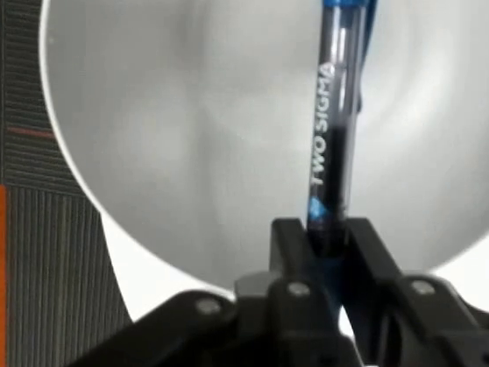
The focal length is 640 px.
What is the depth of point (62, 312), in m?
1.193
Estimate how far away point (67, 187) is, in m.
1.093
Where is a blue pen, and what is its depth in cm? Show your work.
Location: (340, 76)
Edges: (318, 63), (363, 66)
Size in the image = √((363 − 318)² + (66 − 63)²) = 45 px
True size ≈ 1.0 cm
Depth = focal length × true size ÷ size in the image = 640 × 1.0 ÷ 45 = 14.2 cm
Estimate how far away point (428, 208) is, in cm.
24.2
